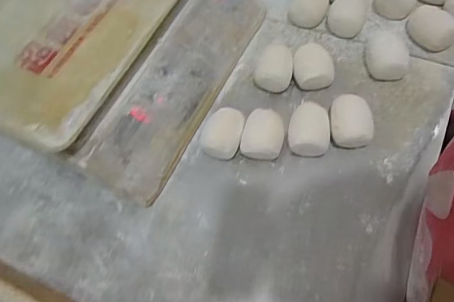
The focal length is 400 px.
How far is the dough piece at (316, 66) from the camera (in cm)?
54.7
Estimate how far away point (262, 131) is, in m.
0.481
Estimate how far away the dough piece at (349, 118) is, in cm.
50.0
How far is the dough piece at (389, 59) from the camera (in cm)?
54.3
